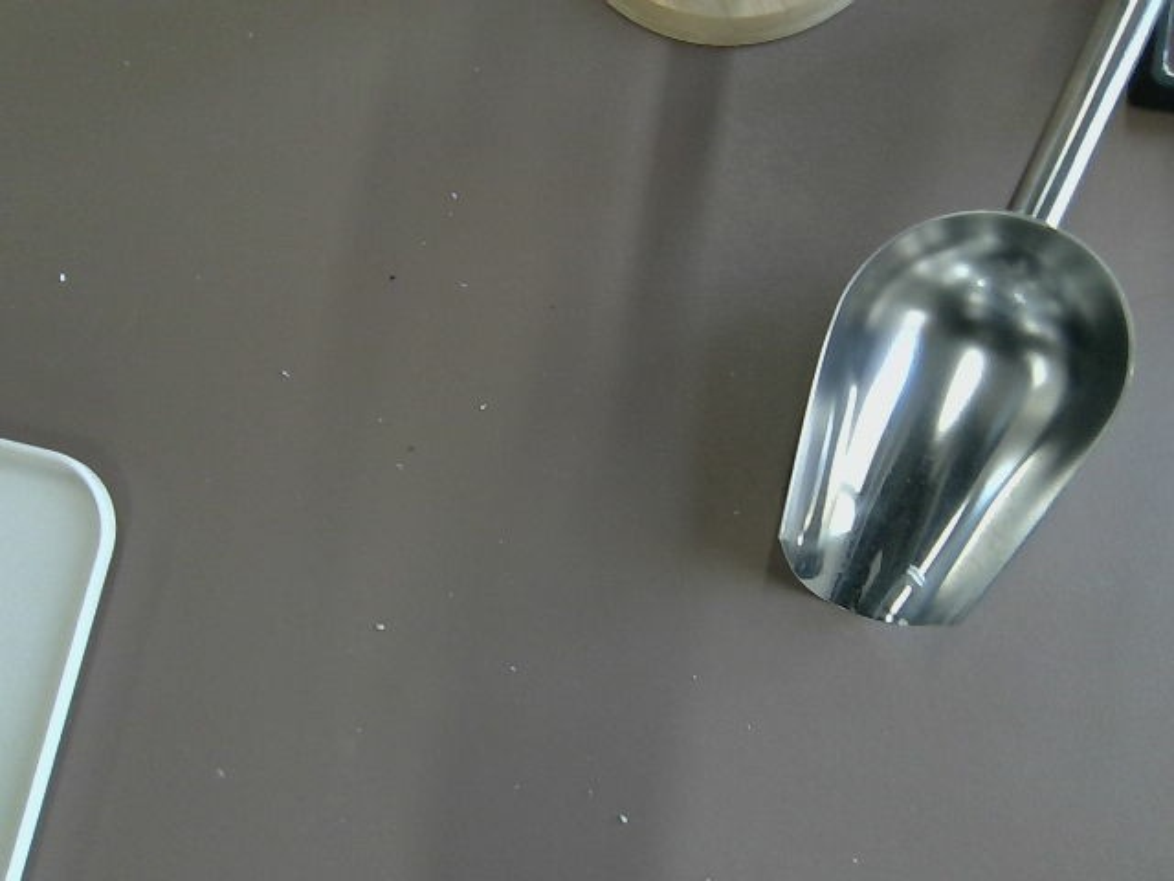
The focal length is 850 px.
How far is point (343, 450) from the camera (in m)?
0.347
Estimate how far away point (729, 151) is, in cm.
34.8
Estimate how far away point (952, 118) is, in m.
0.340
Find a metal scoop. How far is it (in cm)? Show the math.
Location: (976, 362)
Edge pixels: (901, 234), (1122, 392)
Size in the image = √((1122 − 901)² + (392 − 234)²) = 272 px
Physical size ≈ 8.9 cm
Depth = focal length × physical size / size in the image = 850 × 8.9 / 272 = 27.8 cm
